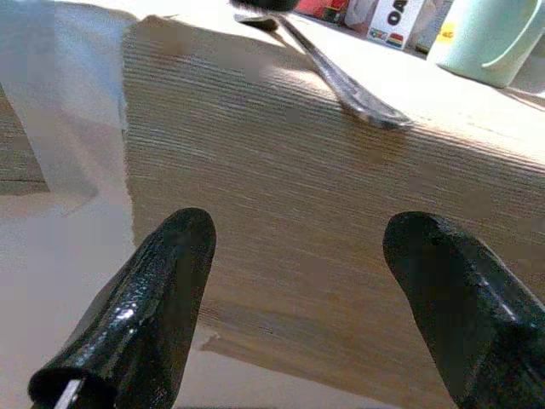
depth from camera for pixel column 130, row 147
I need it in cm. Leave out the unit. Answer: 14.8
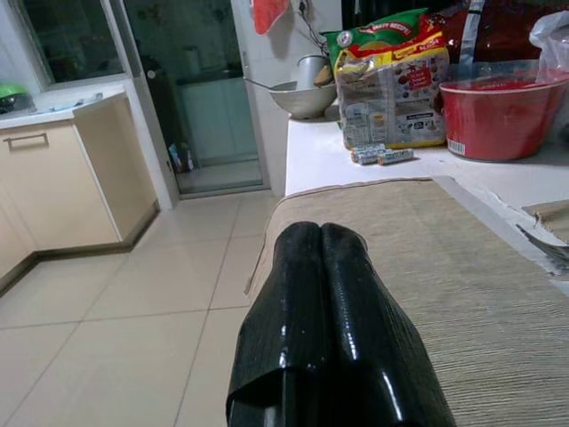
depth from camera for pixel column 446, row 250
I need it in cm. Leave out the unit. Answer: 28.1
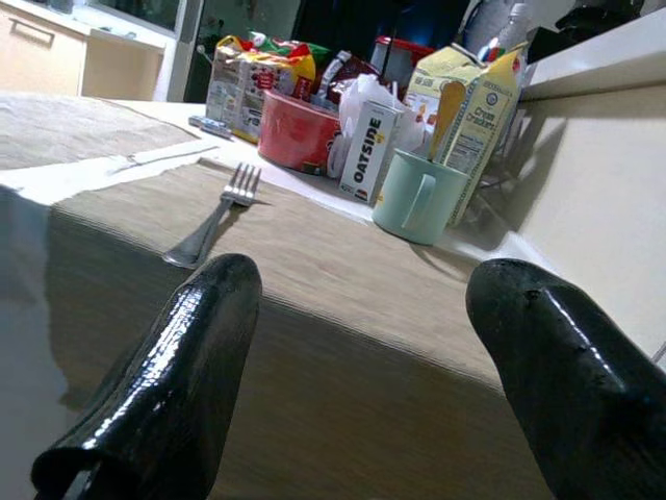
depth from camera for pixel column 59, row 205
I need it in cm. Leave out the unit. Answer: 25.9
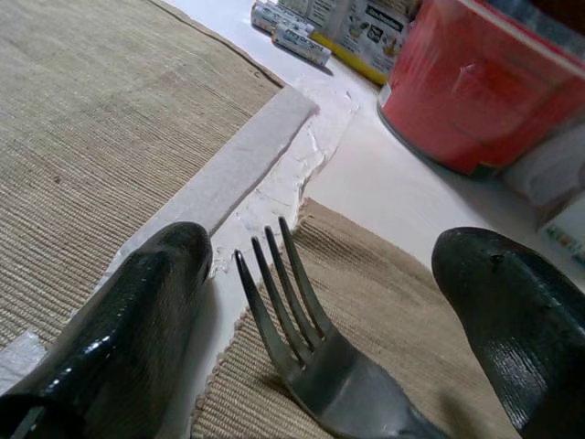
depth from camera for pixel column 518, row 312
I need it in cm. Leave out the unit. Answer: 6.9
